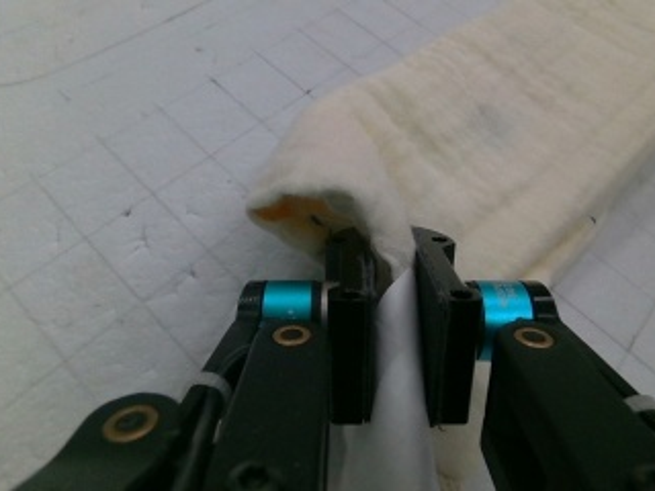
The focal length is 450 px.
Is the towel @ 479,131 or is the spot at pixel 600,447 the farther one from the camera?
The towel @ 479,131
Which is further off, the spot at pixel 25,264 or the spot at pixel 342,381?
The spot at pixel 25,264
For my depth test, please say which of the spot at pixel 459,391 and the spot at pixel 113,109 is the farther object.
The spot at pixel 113,109
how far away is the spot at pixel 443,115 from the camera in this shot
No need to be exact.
13 cm
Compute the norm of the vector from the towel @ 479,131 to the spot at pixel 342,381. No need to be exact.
9 cm
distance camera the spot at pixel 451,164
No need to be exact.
13 cm
